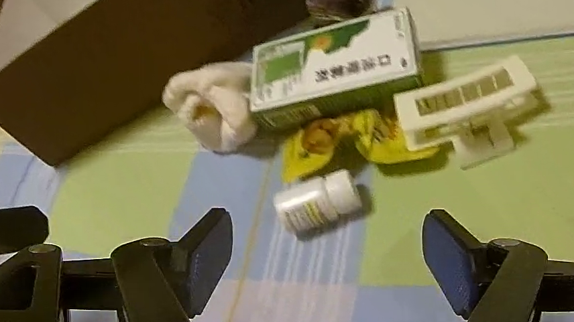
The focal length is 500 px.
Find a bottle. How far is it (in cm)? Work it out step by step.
Position in the image: (319, 203)
Opposite edges: (278, 217), (359, 190)
Size in pixels = √((359 - 278)² + (217 - 190)²) = 85 px
True size ≈ 5.0 cm
Distance = focal length · true size / size in pixels = 500 · 5.0 / 85 = 29.4 cm
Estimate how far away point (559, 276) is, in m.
0.08
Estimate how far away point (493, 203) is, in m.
0.28
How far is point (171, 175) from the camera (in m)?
0.38
